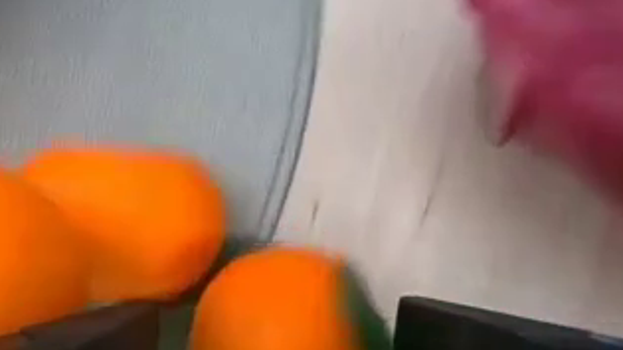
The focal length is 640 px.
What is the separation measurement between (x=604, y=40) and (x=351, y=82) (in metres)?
0.074

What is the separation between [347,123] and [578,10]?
0.070m

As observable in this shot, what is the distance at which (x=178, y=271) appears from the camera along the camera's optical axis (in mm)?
118

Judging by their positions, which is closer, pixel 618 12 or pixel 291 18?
pixel 618 12

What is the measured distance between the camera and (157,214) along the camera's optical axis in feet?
0.374

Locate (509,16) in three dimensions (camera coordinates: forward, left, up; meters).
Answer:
(0.097, -0.027, 0.022)

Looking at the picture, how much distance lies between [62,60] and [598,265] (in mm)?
134

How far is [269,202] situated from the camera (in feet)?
0.485

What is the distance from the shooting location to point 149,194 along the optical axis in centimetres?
11.5

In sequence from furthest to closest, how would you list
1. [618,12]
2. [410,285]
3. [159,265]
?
[410,285] → [159,265] → [618,12]

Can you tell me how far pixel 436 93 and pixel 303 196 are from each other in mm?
39

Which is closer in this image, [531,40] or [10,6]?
[531,40]

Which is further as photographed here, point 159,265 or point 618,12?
point 159,265

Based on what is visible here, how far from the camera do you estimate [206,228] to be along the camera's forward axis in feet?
0.399

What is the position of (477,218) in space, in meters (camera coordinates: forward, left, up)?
(0.148, -0.036, -0.010)

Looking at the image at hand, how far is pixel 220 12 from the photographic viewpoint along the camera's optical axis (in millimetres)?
160

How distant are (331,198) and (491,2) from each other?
2.46 inches

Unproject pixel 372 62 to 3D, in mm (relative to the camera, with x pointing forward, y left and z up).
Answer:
(159, -14, 27)

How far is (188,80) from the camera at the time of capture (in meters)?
0.156

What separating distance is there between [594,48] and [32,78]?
12.6 centimetres

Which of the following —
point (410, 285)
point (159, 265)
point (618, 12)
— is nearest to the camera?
point (618, 12)

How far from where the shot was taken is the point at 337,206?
0.489 feet

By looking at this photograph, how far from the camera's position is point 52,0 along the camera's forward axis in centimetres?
16.2
